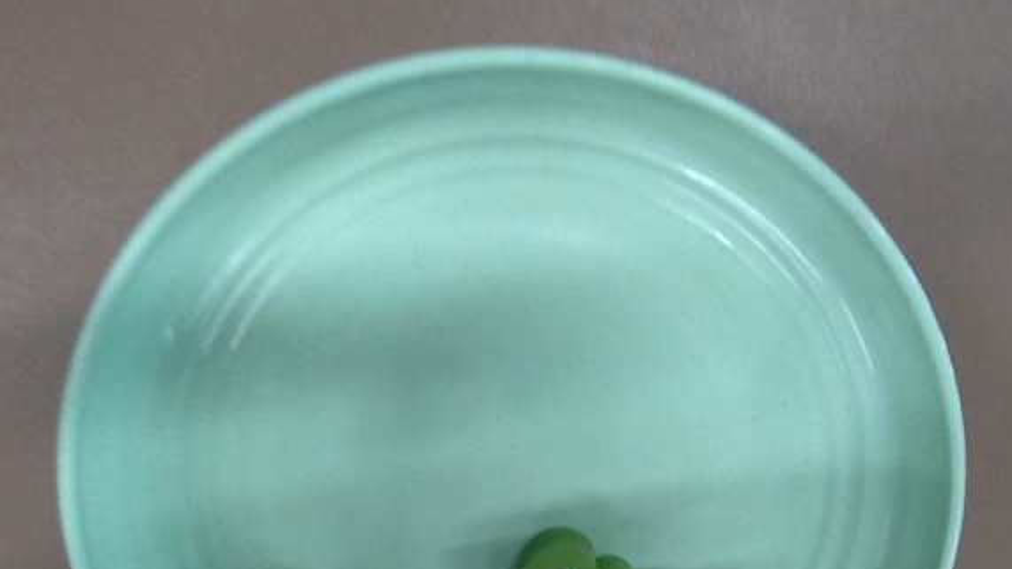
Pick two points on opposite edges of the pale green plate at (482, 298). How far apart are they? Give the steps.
True size ≈ 19.0 cm
Opposite edges: (62, 428), (961, 428)
Size in pixels = 961 − 62 = 899 px
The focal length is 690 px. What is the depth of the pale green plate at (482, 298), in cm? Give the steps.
Distance from the camera = focal length × true size ÷ size in pixels = 690 × 19.0 ÷ 899 = 14.6 cm
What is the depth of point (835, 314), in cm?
15.4
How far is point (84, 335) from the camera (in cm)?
13.6
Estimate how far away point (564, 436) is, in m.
0.169
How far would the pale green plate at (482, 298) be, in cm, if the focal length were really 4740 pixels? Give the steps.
Distance from the camera = focal length × true size ÷ size in pixels = 4740 × 19.0 ÷ 899 = 100.2 cm
